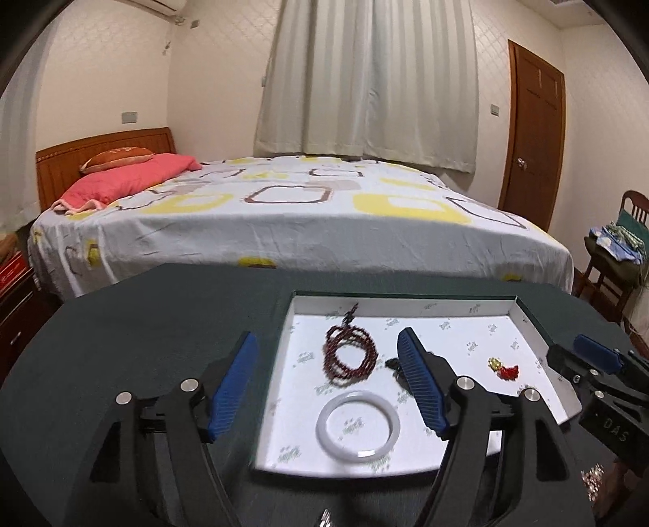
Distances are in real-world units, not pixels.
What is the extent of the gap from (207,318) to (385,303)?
9.41 inches

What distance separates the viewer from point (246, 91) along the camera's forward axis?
4.843ft

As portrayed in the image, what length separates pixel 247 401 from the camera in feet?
0.672

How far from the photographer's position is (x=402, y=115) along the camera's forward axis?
145.5 cm

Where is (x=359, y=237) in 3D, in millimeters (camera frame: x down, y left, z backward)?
(-64, -61, -465)

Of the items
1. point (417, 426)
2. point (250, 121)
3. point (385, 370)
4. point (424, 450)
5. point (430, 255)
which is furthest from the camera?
point (250, 121)

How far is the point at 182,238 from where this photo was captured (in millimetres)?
484

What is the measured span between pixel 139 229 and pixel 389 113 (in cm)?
166.3

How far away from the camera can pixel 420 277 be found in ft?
1.476

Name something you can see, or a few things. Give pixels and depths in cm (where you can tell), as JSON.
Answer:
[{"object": "bed sheet", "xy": [308, 219], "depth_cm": 46.9}, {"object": "bangle", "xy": [358, 425]}, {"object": "headboard", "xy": [57, 174]}, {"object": "bead strand", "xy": [348, 357]}]

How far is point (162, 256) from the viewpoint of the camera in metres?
0.484

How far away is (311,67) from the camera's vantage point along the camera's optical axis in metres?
1.303

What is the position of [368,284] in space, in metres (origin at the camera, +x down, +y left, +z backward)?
(0.023, -0.069, -0.418)

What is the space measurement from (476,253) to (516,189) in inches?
77.02

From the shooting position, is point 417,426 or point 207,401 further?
point 417,426

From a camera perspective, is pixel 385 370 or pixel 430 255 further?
pixel 430 255

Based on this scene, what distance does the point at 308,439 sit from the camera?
172 millimetres

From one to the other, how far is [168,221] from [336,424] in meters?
0.539
